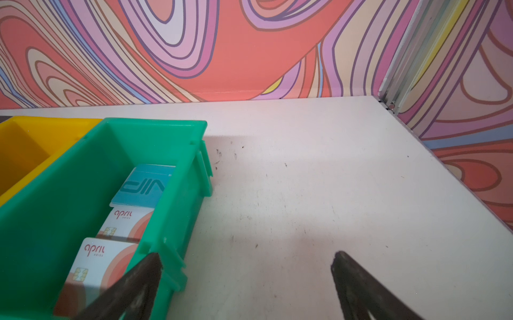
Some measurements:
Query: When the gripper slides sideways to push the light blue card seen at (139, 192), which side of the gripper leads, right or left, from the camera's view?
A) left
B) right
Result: A)
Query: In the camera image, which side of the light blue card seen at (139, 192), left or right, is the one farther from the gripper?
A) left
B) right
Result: A)
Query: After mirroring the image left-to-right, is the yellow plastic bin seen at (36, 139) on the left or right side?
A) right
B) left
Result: A)
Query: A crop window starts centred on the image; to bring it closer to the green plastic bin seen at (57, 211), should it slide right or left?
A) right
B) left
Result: B)
